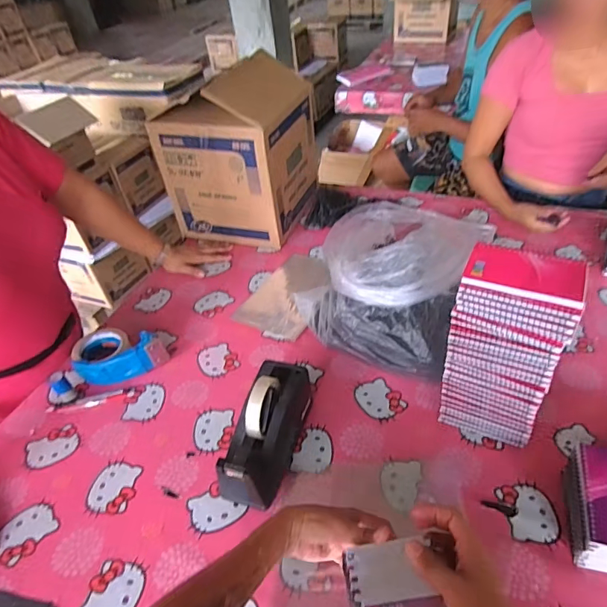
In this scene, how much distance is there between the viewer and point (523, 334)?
1.687ft

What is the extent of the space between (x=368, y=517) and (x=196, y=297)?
659 millimetres

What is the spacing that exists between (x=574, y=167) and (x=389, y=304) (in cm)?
78.6

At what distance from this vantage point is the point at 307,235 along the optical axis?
117.7cm

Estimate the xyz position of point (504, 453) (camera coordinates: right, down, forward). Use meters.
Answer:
(0.308, 0.229, 0.648)

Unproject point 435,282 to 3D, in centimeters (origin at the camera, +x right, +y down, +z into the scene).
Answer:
(21.2, -3.2, 69.9)

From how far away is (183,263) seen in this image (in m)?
1.090

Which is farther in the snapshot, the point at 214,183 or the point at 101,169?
the point at 101,169

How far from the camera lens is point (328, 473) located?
656 mm

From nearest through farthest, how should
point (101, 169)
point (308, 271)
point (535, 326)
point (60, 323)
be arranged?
point (535, 326), point (60, 323), point (308, 271), point (101, 169)

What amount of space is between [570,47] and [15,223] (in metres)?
1.226

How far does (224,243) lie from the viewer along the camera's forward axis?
1200 mm

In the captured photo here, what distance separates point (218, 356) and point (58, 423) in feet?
0.970

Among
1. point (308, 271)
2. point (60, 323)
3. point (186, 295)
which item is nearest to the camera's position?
point (60, 323)

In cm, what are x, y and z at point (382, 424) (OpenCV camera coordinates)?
(12.9, 19.8, 70.4)

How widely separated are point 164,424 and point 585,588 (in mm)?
649

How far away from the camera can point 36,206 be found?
32.23 inches

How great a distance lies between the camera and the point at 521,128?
1.127 meters

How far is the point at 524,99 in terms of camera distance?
3.562 feet

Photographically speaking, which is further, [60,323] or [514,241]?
[514,241]

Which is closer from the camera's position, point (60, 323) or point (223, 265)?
point (60, 323)

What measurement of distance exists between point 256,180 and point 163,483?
0.666m

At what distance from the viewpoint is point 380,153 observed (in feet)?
7.398
